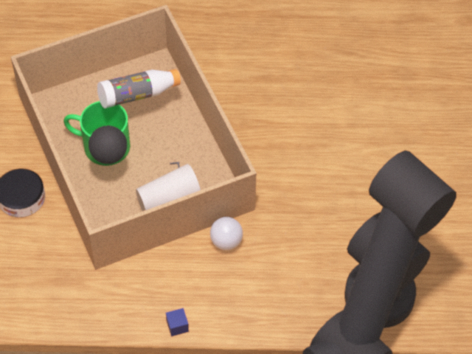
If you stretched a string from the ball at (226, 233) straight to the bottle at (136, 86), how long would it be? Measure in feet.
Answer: Straight line: 1 foot.
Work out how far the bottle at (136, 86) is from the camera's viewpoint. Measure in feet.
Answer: Looks like 8 feet.
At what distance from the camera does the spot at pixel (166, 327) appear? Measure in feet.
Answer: I'd say 7 feet.
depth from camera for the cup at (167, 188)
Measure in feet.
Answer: Estimated at 8 feet.
